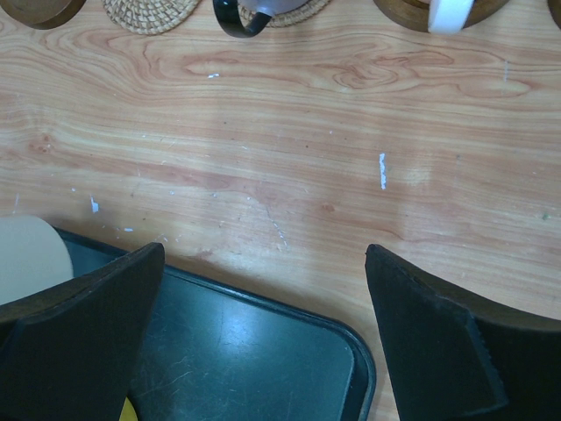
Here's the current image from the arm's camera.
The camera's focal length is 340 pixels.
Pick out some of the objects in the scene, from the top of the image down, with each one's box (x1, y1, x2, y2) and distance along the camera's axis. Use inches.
woven coaster: [240, 0, 330, 28]; 10.0 in
dark green tray: [60, 231, 375, 421]; 11.0 in

